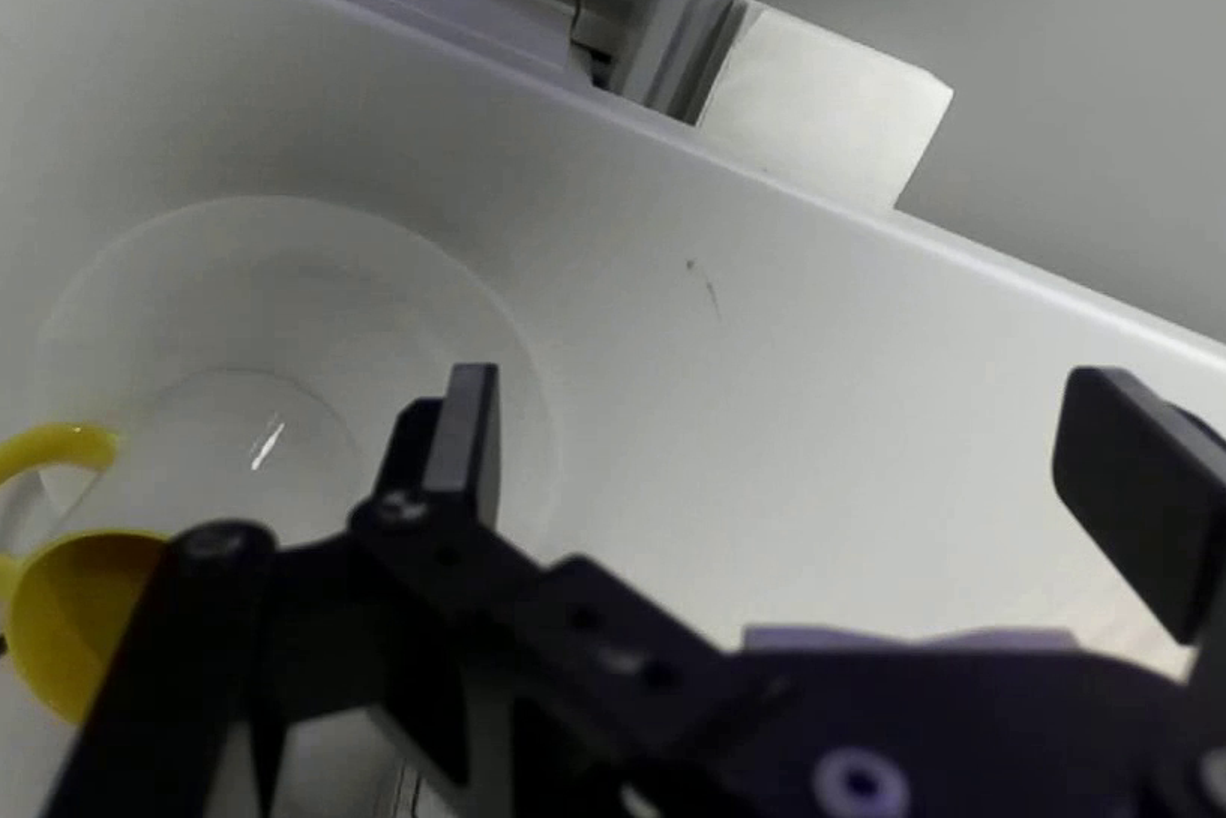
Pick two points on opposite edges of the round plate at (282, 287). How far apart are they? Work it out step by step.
Actual size: about 16.5 cm
Edge pixels: (71, 283), (543, 400)
Apparent size = sqrt((543 - 71)^2 + (400 - 283)^2) = 486 px
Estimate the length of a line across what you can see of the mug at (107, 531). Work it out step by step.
Actual size: about 11.3 cm
Edge pixels: (2, 610), (301, 388)
Apparent size = sqrt((301 - 2)^2 + (610 - 388)^2) = 372 px
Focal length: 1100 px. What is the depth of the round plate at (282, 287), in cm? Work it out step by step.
Distance = focal length * actual size / apparent size = 1100 * 16.5 / 486 = 37.3 cm
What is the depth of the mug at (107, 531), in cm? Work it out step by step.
Distance = focal length * actual size / apparent size = 1100 * 11.3 / 372 = 33.4 cm
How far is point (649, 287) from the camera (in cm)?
37.6
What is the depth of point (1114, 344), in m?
0.388
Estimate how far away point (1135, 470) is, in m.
0.145
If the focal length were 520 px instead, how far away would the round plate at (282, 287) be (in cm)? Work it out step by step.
Distance = focal length * actual size / apparent size = 520 * 16.5 / 486 = 17.7 cm
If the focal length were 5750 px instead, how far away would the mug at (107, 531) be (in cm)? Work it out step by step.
Distance = focal length * actual size / apparent size = 5750 * 11.3 / 372 = 174.7 cm
